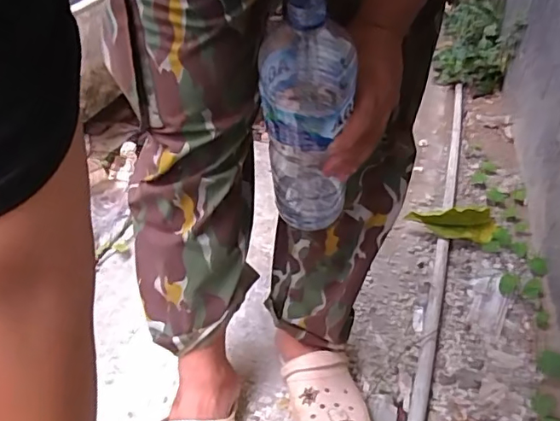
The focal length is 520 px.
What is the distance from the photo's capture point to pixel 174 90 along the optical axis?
56.8cm

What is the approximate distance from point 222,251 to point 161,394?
0.966ft

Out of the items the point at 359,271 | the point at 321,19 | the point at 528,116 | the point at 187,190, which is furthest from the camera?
the point at 528,116

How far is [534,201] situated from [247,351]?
0.745 metres

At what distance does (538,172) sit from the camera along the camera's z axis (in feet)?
3.992

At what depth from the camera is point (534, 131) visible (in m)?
1.308

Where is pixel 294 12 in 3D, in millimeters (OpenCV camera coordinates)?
(11, -147, 385)

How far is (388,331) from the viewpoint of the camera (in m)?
0.941

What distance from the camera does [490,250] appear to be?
3.591ft

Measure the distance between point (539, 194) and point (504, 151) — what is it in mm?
332

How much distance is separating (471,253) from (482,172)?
327 mm

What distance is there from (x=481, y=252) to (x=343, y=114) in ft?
2.487

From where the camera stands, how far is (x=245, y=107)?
2.033 feet

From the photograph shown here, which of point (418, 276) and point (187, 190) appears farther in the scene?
point (418, 276)

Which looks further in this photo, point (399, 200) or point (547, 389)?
point (547, 389)

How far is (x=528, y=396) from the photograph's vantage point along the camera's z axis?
2.726 feet

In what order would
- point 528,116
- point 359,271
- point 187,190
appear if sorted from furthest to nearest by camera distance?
point 528,116
point 359,271
point 187,190

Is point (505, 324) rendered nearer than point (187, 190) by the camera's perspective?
No

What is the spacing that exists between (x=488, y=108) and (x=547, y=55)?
0.373 metres

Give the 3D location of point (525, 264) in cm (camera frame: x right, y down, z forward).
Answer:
(51.5, 11.3, 107.5)

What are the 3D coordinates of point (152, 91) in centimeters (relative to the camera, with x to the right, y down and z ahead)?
(-14.1, -13.1, 57.9)

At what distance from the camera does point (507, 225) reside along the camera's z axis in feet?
3.840

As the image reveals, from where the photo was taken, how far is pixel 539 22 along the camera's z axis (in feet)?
4.821
